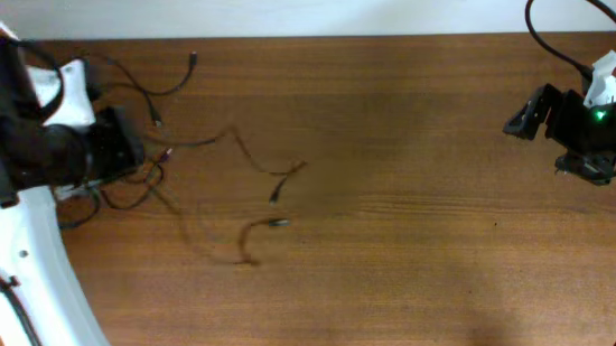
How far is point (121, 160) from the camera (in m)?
0.516
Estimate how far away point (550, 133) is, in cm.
58.6
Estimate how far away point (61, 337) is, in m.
0.372
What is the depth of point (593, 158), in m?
0.604
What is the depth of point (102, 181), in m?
0.526
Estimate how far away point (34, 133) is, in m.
0.392
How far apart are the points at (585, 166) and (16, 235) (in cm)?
57.6
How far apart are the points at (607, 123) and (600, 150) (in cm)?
3.5
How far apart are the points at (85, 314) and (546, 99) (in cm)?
52.6
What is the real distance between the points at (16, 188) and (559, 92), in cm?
55.6
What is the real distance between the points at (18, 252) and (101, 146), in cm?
16.7
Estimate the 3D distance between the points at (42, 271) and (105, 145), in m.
0.178
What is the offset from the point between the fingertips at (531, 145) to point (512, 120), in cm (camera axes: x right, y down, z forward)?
-3.5, -2.9, -3.2
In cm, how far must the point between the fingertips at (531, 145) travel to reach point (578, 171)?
7.0
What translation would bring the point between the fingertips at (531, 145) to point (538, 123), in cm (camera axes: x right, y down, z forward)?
-2.1, -1.7, -8.7
